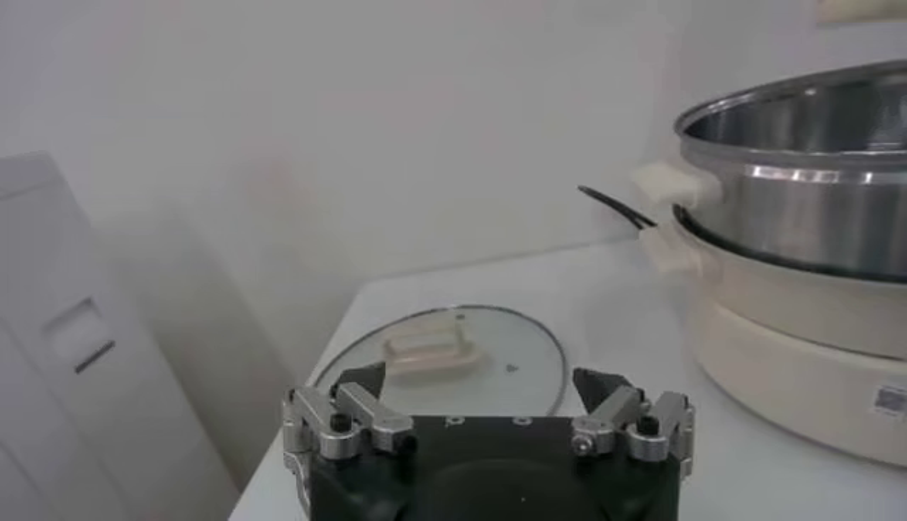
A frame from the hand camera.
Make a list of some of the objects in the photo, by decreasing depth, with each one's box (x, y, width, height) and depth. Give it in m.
1. white cabinet: [0, 154, 237, 367], 0.578 m
2. glass pot lid: [315, 304, 252, 112], 0.476 m
3. stainless steel steamer pot: [675, 61, 232, 221], 0.262 m

